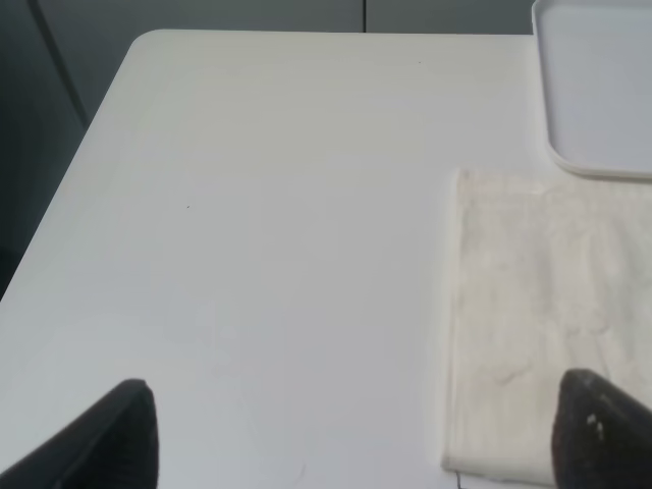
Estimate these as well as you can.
farther one between the white table at (255,204) and the spot at (229,346): the white table at (255,204)
the spot at (327,28) z-depth: 30.0 inches
direct distance the white table at (255,204)–the spot at (327,28): 13.5 inches
viewer distance to the spot at (292,260): 19.0 inches
farther from camera (the spot at (332,206) vs the spot at (41,335)): the spot at (332,206)
relative depth the spot at (172,168) wrt the spot at (433,389): 5.2 inches
Euclidean distance the spot at (332,206) to the spot at (292,260): 2.6 inches
